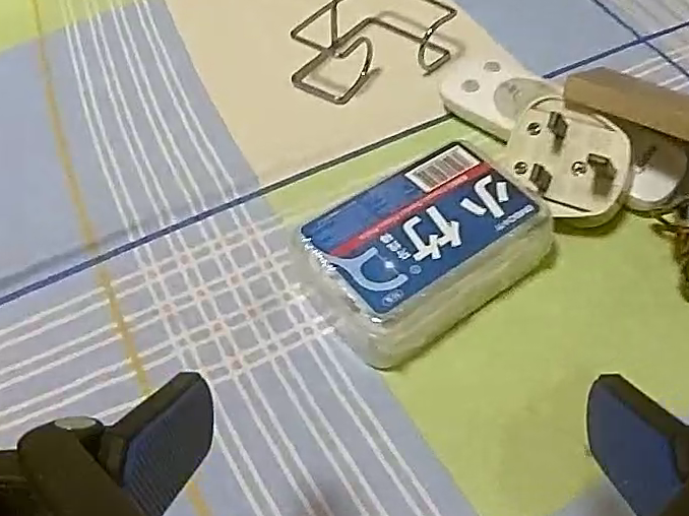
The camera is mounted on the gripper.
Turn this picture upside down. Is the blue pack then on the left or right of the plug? Right
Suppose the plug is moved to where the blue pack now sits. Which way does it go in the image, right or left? Left
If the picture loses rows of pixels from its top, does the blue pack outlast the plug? Yes
